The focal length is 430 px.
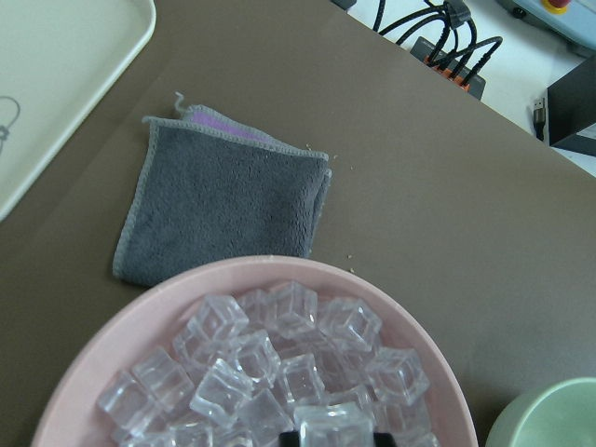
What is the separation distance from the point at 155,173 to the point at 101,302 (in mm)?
91

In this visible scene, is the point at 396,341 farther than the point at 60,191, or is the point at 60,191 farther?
the point at 60,191

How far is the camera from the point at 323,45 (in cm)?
35.7

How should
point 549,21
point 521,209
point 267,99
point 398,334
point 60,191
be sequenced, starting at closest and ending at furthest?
point 398,334, point 60,191, point 267,99, point 521,209, point 549,21

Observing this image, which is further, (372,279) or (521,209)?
(521,209)

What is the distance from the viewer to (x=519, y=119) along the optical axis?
19.94 inches

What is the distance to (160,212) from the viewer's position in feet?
0.95

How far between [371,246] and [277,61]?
164 millimetres

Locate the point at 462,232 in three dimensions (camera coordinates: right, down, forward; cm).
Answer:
(13.0, 0.8, 34.4)

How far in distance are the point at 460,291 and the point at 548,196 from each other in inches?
4.84

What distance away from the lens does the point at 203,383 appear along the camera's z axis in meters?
0.23

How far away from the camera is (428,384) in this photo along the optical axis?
8.51 inches

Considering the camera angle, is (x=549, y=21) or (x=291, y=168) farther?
(x=549, y=21)

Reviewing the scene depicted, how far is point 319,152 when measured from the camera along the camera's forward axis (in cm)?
33.4

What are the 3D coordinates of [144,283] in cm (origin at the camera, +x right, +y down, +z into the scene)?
(-10.0, 4.0, 27.8)

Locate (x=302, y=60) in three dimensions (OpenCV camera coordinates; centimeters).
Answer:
(0.2, -13.1, 35.0)

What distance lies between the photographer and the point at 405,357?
21.5cm

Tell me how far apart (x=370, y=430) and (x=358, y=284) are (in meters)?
0.08

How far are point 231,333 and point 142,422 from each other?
61 millimetres

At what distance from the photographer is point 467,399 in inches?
12.26

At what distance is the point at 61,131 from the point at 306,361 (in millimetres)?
221

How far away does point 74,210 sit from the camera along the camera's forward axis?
0.944 feet

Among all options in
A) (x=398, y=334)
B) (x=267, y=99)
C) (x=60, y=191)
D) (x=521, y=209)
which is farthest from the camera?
(x=521, y=209)
